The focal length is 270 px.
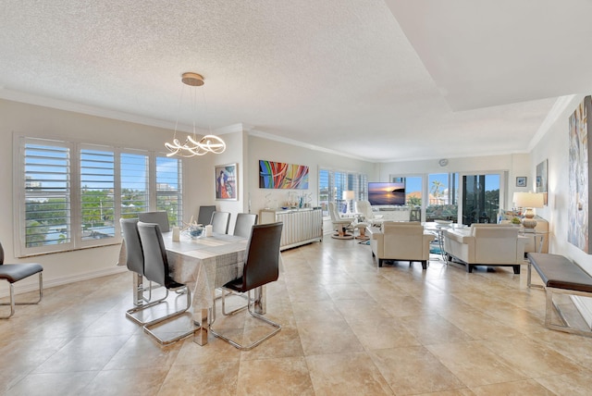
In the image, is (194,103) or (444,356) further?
(194,103)

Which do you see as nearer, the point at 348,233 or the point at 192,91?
the point at 192,91

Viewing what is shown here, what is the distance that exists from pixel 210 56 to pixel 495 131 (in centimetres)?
561

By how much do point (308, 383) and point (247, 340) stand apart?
73 centimetres

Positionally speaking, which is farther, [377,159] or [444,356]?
[377,159]

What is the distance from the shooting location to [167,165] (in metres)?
4.79

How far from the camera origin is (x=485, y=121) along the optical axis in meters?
4.64

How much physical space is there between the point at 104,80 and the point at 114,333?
8.54 feet

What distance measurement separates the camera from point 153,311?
290 centimetres

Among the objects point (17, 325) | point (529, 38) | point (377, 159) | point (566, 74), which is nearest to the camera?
point (529, 38)

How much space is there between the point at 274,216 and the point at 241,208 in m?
0.69

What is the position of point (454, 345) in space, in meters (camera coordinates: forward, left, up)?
(2.22, -1.30, -1.21)

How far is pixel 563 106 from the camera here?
11.7ft

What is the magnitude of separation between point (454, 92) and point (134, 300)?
3887 millimetres

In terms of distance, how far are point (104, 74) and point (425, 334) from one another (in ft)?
13.2

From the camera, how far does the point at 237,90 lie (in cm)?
326

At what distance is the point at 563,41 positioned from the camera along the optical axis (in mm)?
1546

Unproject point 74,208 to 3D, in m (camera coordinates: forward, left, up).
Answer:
(3.73, 3.05, -0.15)

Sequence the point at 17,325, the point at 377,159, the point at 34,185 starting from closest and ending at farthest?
the point at 17,325 < the point at 34,185 < the point at 377,159

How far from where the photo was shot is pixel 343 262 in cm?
485

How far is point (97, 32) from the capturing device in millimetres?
2072

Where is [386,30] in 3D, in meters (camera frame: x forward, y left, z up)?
(2.04, -0.68, 1.26)

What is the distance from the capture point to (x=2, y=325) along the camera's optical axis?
2.58m
